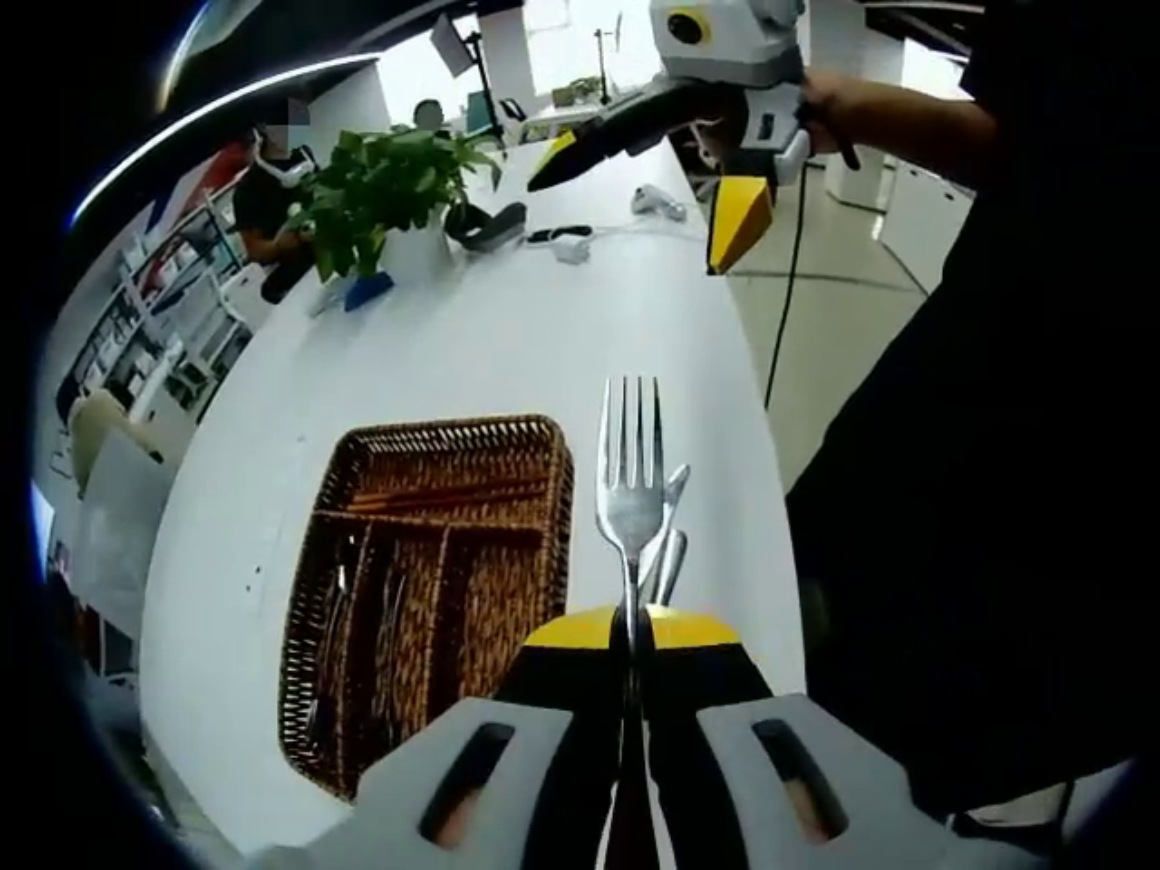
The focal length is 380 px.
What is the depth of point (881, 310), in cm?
151.2
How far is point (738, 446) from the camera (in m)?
0.342
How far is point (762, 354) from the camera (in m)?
1.397
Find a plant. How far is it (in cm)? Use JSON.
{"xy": [385, 182], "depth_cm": 39.0}
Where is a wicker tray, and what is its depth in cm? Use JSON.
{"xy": [473, 548], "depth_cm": 29.5}
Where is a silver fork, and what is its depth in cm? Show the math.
Location: (629, 488)
Endpoints: (597, 518), (660, 518)
Size in pixels = 660 − 597 = 63 px
True size ≈ 2.2 cm
Depth = focal length × true size / size in pixels = 380 × 2.2 / 63 = 13.3 cm
